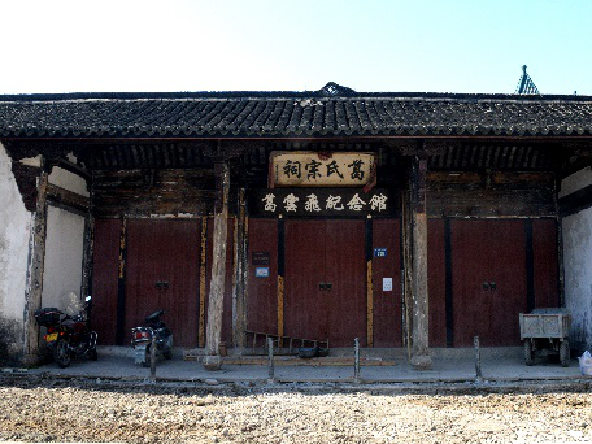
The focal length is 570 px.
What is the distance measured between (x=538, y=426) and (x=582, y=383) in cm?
233

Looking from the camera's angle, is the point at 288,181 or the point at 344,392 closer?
the point at 344,392

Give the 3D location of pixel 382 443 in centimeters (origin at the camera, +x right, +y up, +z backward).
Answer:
(81, -206, -533)

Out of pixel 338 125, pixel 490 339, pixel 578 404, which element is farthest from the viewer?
pixel 490 339

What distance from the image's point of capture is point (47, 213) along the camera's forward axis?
31.4 feet

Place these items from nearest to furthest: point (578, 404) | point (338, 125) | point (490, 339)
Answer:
1. point (578, 404)
2. point (338, 125)
3. point (490, 339)

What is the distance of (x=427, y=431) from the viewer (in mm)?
5682

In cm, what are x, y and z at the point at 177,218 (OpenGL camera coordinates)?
(-218, 6, -1075)

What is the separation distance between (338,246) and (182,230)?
2890 mm

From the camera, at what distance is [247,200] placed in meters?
10.5

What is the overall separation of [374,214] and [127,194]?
4582 millimetres

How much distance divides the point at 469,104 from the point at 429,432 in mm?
6801

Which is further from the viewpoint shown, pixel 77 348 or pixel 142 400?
pixel 77 348

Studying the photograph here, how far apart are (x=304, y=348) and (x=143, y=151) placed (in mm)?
4596

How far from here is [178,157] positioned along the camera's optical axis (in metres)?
10.7

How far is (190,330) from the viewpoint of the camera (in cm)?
1049

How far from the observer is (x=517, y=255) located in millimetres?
10237

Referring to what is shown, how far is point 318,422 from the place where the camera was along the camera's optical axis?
19.8 ft

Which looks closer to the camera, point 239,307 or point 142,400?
point 142,400

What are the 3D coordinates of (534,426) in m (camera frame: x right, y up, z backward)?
(2.49, -2.13, -5.85)

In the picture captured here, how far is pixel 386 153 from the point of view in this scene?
1004cm

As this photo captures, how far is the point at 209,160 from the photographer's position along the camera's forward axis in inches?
418

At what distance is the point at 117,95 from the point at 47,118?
1865 millimetres
